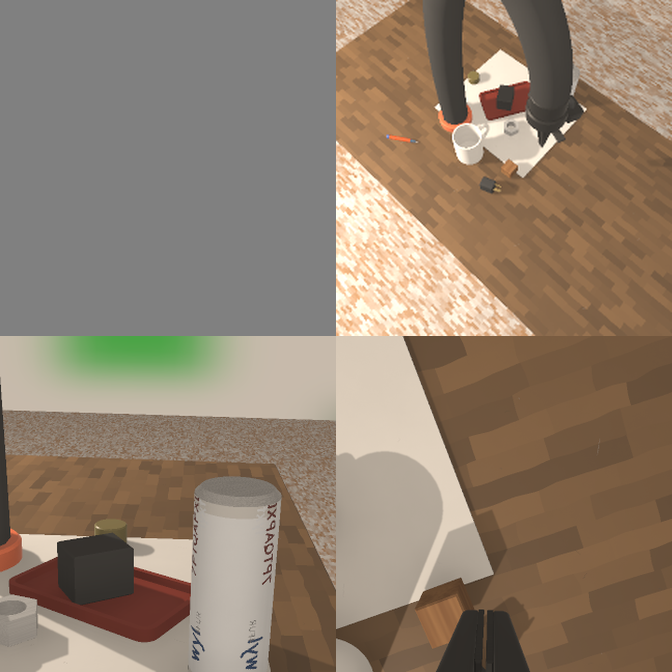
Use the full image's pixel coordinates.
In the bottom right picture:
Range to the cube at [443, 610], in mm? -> 212
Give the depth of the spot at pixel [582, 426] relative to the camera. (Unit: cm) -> 23.1
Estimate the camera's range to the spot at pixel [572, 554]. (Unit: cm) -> 24.5
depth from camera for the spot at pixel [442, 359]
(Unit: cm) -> 22.0
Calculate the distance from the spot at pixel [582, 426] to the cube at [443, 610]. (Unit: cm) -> 15.8
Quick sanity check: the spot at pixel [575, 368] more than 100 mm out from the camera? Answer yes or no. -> Yes
